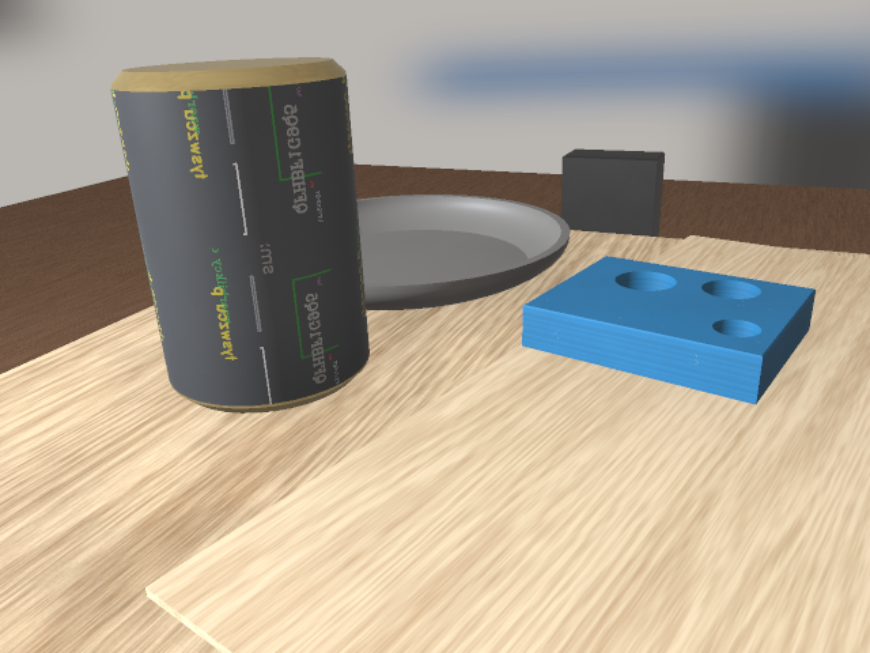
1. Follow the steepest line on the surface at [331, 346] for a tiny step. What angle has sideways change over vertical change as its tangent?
around 0°
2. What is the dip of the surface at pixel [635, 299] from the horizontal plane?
around 0°
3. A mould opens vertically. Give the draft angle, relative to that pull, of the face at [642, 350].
around 0°
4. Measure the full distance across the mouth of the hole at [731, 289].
around 2 cm
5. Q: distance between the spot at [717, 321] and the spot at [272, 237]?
around 15 cm
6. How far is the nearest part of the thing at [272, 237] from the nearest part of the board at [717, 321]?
around 6 cm
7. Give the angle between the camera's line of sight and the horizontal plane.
around 23°
